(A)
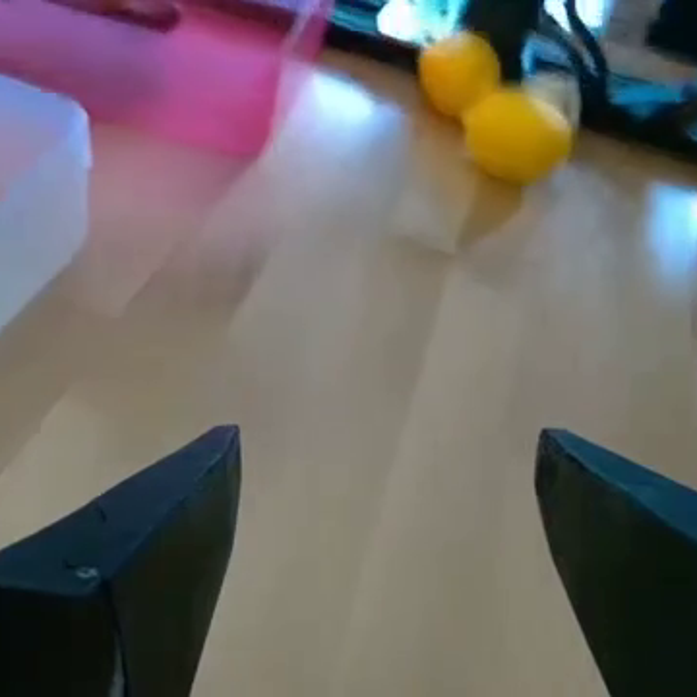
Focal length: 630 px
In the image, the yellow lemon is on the right.
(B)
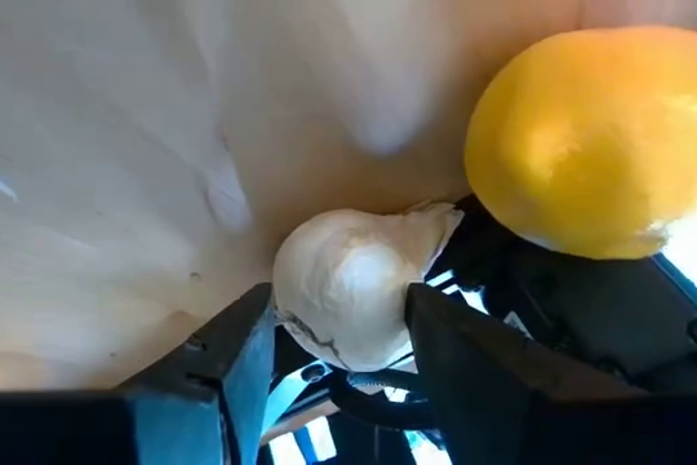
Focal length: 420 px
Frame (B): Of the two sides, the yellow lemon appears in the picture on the right.
